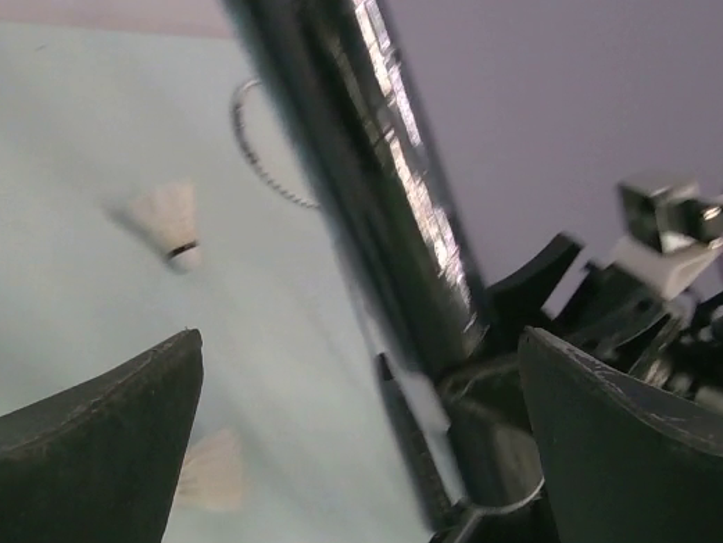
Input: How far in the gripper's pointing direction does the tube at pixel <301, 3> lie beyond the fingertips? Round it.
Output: 5 inches
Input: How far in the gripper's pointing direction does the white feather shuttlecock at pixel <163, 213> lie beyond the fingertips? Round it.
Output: 12 inches
